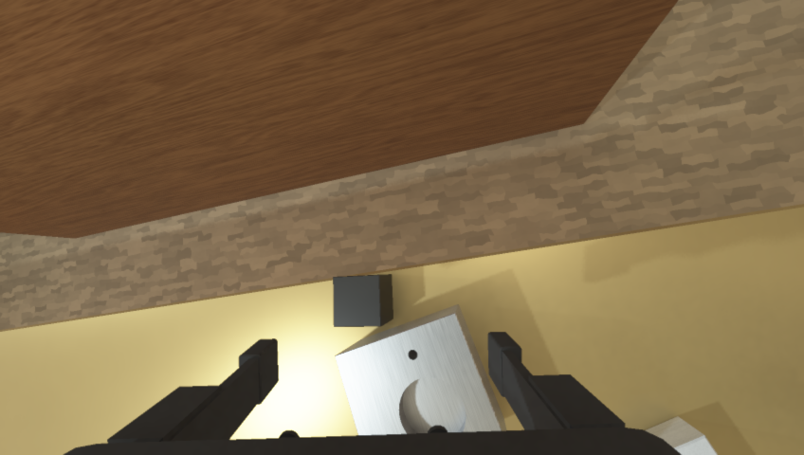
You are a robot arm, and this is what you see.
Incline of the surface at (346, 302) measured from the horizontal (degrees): 0
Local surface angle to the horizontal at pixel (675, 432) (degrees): 90
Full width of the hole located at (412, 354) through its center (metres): 0.006
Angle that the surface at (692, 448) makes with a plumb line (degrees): 88
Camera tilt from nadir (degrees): 15
